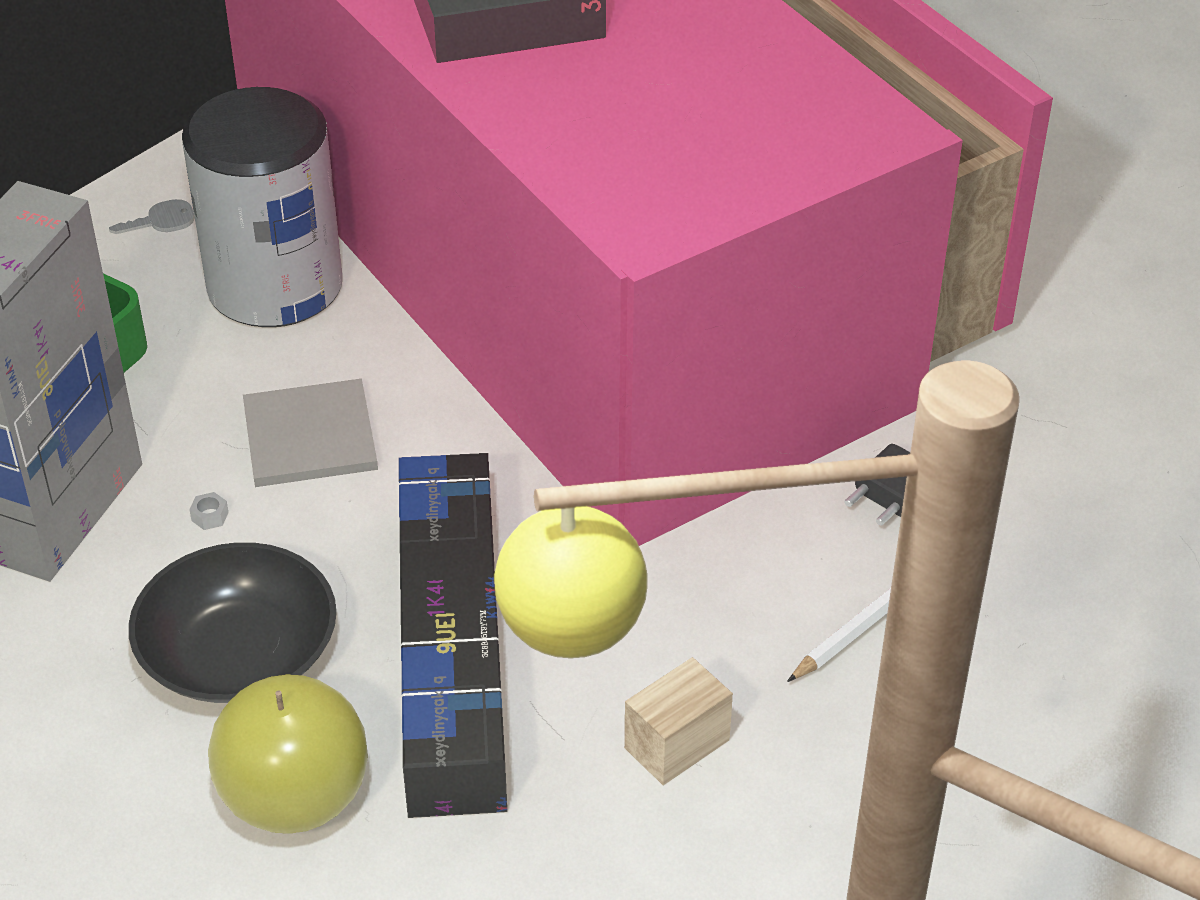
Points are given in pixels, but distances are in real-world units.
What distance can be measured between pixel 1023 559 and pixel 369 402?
1.124ft

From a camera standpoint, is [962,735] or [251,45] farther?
[251,45]

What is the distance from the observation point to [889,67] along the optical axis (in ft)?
3.730

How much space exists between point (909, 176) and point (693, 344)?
128mm

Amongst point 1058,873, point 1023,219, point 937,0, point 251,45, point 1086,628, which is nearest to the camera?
point 1058,873

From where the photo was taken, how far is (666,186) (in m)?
0.995

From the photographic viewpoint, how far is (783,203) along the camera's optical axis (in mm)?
986

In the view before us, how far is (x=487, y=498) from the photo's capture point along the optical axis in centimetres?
104.2

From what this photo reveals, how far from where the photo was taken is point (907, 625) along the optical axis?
61.0cm

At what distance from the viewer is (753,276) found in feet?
3.257

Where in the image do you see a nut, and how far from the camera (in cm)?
(207, 504), 108.6 cm

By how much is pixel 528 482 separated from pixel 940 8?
0.490m

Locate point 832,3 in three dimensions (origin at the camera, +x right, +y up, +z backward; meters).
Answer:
(0.124, 0.238, -1.171)

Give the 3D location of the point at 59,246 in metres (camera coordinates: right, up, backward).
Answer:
(-0.240, 0.090, -0.978)

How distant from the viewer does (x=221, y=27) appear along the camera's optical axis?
161.5 cm

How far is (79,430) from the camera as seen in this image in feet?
3.410

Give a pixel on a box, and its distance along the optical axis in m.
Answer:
(449, 639), 0.981 m

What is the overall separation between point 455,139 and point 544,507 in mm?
524

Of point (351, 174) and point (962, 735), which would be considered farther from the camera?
point (351, 174)
